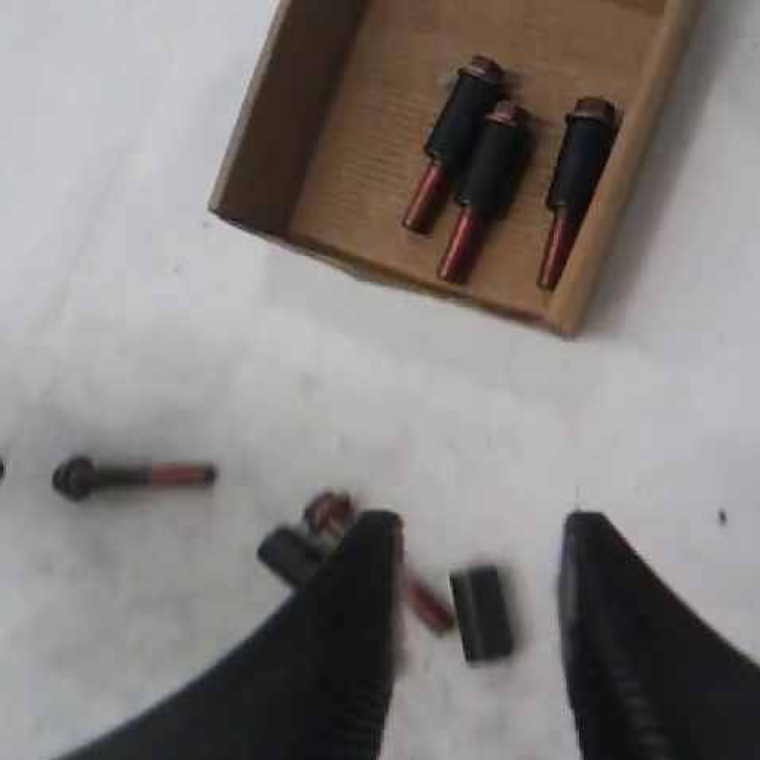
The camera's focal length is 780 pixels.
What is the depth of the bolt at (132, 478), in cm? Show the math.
Physical size ~ 7.6 cm
Edges: (53, 478), (215, 478)
Size in the image = 215 - 53 = 162 px
Depth = focal length * physical size / size in the image = 780 * 7.6 / 162 = 36.6 cm
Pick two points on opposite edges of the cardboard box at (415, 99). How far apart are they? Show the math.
Physical size ~ 15.8 cm
Edges: (267, 48), (635, 176)
Size in the image = sqrt((635 - 267)**2 + (176 - 48)**2) = 390 px
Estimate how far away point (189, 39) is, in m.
0.394
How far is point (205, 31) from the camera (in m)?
0.391
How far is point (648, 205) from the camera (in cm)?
30.4
